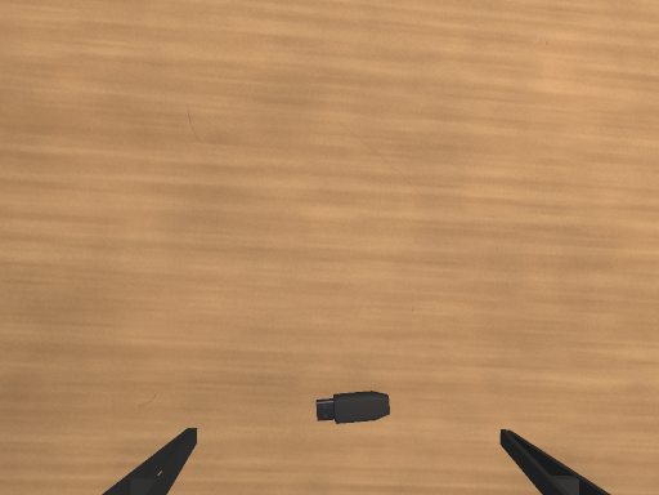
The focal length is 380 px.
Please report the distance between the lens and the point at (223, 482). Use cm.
15.3
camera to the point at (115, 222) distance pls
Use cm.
15.0
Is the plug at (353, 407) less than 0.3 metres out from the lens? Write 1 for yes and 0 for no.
1
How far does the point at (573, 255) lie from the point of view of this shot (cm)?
16.1
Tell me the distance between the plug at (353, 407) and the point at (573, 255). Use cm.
11.1
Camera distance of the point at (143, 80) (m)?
0.151
